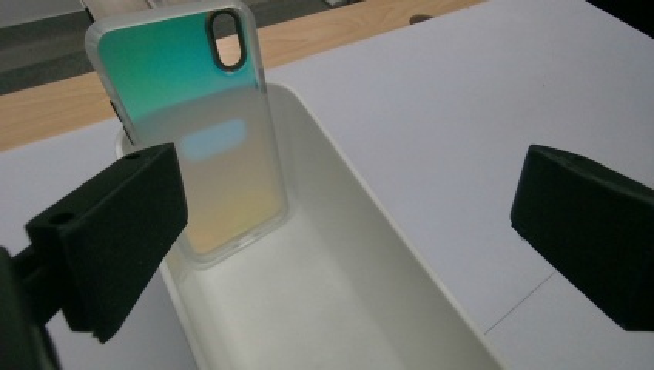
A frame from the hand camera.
range delta the spot at pixel [209, 273] minus the phone case at pixel [207, 131] ... 0.03m
farther of the spot at pixel [389, 224] and the spot at pixel [502, 350] ... the spot at pixel [502, 350]
the phone case at pixel [207, 131] ↔ the spot at pixel [502, 350] distance ... 0.23m
range to the spot at pixel [630, 352] ... 0.22m
measured depth of the spot at pixel [548, 210] ... 0.08m
distance between the spot at pixel [333, 178] and the spot at pixel [389, 224] ... 0.05m
